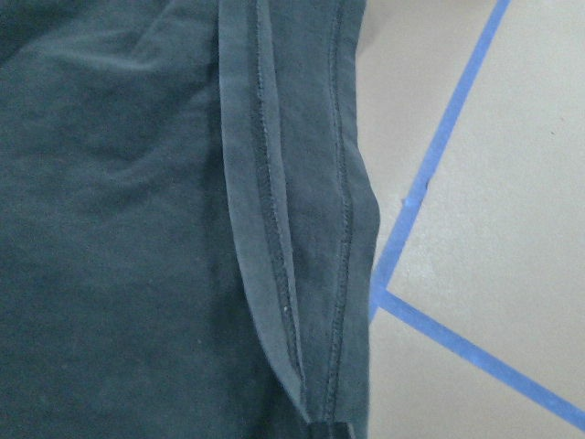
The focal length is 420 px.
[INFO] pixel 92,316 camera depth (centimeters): 17
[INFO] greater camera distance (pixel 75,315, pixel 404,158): pixel 404,158
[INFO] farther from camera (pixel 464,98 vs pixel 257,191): pixel 464,98
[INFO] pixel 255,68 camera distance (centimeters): 24
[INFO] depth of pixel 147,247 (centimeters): 19
